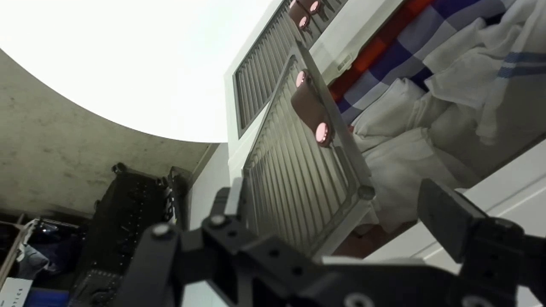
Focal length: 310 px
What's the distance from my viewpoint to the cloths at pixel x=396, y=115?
around 0.403 metres
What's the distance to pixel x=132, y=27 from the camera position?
around 0.586 metres
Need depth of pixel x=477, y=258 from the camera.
around 0.090 metres
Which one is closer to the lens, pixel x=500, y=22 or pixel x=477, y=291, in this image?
pixel x=477, y=291
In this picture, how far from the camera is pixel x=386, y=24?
around 0.337 metres
